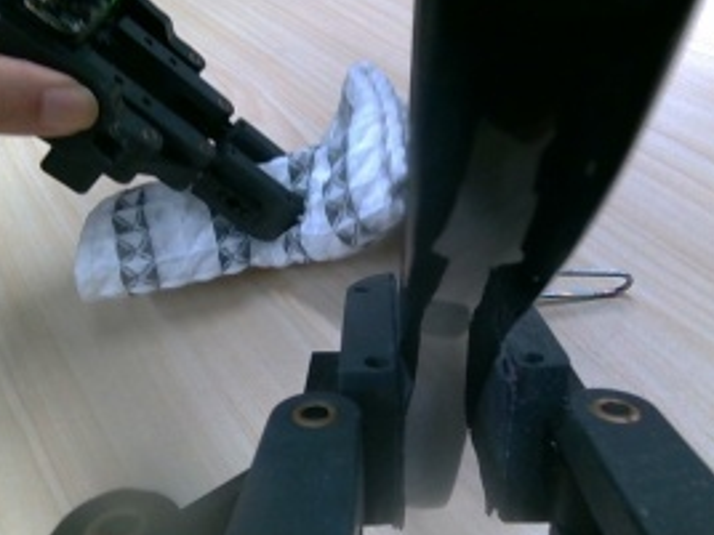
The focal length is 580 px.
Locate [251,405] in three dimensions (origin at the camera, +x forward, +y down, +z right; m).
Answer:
(0.217, 0.052, -0.039)

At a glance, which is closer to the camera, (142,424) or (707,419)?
(707,419)

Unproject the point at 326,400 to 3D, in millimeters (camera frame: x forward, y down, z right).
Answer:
(73, 17, -4)

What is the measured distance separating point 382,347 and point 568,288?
0.157 meters

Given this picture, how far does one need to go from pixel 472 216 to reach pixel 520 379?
0.028 meters

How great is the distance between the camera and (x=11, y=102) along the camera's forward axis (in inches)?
6.41

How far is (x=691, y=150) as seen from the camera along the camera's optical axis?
0.817ft

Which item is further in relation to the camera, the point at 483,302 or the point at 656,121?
the point at 656,121

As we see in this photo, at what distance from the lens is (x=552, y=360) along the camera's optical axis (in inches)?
2.99

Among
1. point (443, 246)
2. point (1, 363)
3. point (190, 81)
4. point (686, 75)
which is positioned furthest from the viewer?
point (686, 75)

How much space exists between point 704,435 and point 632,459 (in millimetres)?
144

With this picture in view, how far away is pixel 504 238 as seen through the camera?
0.060m

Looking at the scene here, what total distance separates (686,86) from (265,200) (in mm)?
210

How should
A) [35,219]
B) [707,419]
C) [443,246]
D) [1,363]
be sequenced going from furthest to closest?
[35,219]
[1,363]
[707,419]
[443,246]

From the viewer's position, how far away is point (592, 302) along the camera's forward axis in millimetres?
214

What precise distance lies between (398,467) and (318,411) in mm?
16

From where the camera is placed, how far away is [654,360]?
19.5 cm

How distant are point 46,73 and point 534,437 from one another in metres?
0.164

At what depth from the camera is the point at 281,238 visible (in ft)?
0.749

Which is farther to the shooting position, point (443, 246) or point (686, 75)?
point (686, 75)

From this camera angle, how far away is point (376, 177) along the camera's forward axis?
213 mm

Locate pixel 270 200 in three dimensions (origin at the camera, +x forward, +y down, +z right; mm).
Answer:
(217, -24, -32)

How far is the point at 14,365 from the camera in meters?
0.254
